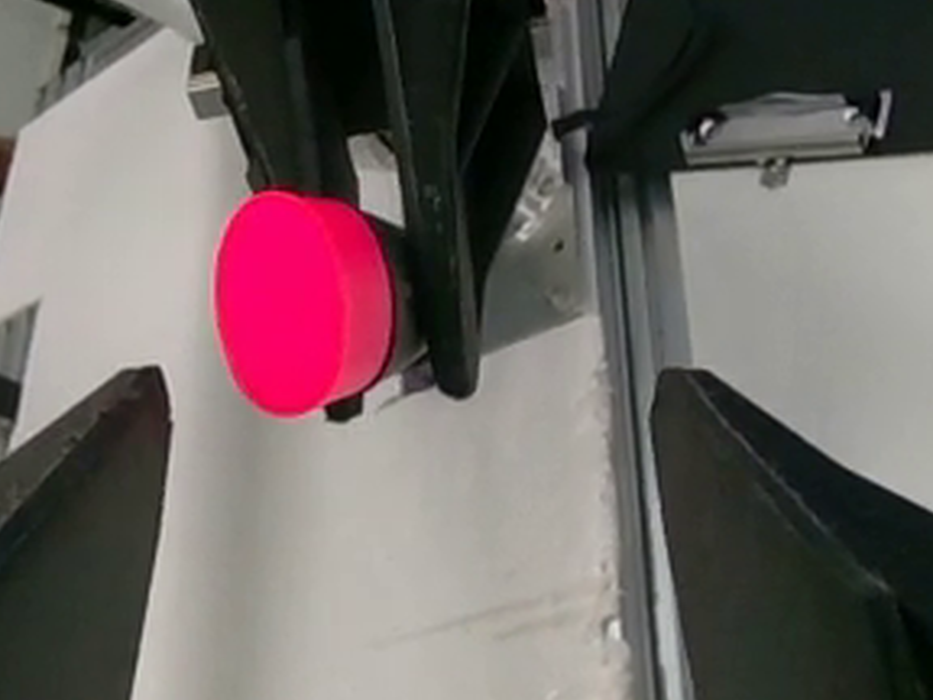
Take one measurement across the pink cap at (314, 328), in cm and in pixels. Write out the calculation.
Actual size ≈ 2.4 cm
Endpoints: (301, 196), (323, 408)
Size in the image = √((323 − 301)² + (408 − 196)²) = 213 px
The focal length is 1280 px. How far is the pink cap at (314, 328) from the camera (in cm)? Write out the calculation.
Depth = focal length × actual size ÷ size in the image = 1280 × 2.4 ÷ 213 = 14.4 cm
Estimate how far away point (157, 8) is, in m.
0.545
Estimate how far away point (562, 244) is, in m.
0.609
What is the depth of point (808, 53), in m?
0.567
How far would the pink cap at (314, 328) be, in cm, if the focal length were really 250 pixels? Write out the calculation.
Depth = focal length × actual size ÷ size in the image = 250 × 2.4 ÷ 213 = 2.8 cm
